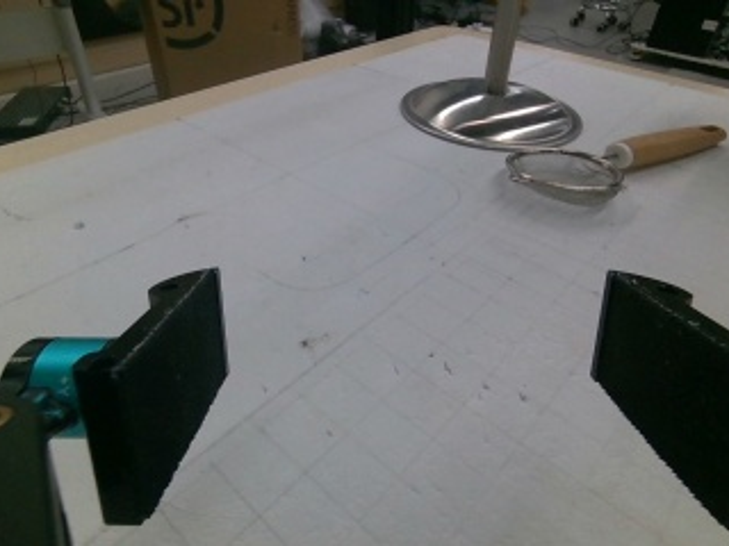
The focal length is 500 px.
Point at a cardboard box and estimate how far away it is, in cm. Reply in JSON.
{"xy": [219, 39], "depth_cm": 168.7}
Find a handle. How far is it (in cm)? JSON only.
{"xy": [652, 149], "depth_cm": 33.3}
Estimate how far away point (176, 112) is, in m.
0.396
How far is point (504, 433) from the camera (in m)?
0.179
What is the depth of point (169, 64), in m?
1.657
